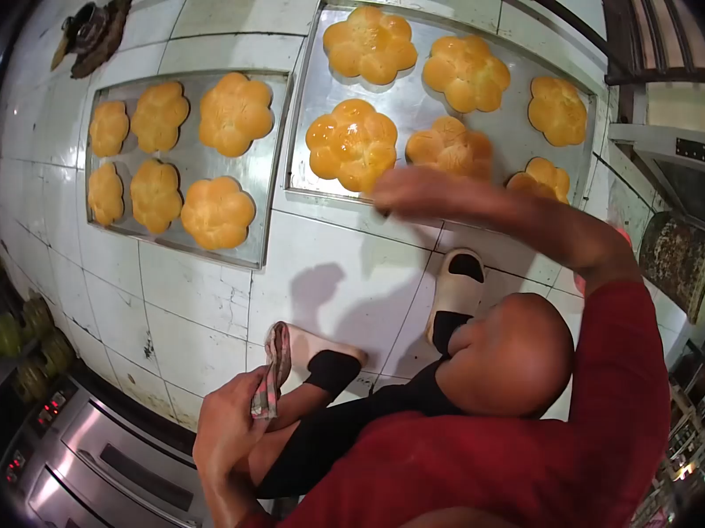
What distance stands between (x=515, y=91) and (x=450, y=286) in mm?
496

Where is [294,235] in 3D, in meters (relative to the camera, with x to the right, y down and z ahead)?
(-0.130, -0.063, 0.600)

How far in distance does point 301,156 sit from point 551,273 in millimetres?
711

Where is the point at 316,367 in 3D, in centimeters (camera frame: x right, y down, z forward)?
(-8.9, 25.4, 62.7)

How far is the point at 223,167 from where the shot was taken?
542 millimetres

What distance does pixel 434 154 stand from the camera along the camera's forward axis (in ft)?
1.546

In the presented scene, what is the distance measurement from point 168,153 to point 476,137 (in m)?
0.720

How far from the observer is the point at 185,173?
0.546 m

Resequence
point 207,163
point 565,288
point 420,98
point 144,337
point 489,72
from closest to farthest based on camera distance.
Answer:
point 489,72 → point 420,98 → point 207,163 → point 565,288 → point 144,337

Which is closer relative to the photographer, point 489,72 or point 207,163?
point 489,72

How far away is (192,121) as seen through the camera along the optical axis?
19.48 inches

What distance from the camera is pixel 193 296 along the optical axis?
674 millimetres

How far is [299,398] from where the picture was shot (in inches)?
19.44

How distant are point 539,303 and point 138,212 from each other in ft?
2.716

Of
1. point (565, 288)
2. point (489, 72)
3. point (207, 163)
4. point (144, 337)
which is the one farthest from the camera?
point (144, 337)

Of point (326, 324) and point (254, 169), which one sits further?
point (326, 324)

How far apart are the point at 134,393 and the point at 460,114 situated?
1774mm

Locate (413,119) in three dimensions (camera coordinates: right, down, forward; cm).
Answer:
(12.5, -29.6, 49.1)

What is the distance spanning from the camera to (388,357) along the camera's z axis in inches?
28.37

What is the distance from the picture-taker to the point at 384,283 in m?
0.638

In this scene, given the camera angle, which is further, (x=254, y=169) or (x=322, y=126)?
(x=254, y=169)

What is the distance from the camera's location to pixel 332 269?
0.631 meters

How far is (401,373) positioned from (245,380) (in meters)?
0.565
